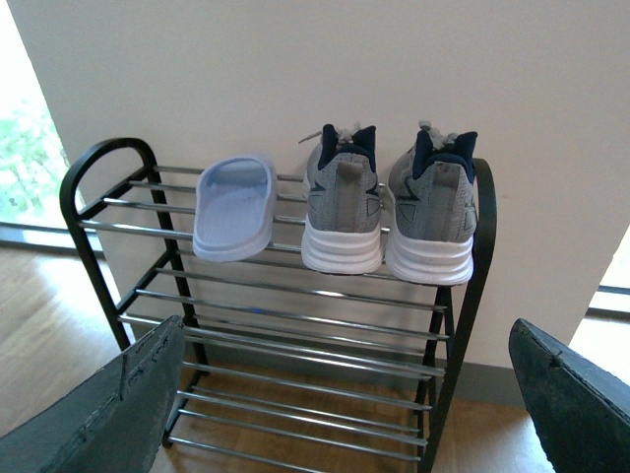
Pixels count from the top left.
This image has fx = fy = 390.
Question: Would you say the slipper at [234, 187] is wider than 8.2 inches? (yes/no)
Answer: no

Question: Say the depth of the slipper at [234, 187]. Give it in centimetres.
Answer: 49.4 centimetres

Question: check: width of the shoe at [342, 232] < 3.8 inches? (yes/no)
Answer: yes

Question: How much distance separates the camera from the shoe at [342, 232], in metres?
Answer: 0.372 metres

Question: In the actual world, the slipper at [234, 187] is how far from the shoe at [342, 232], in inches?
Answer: 7.3 inches

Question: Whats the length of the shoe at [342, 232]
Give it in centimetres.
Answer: 14.4 centimetres

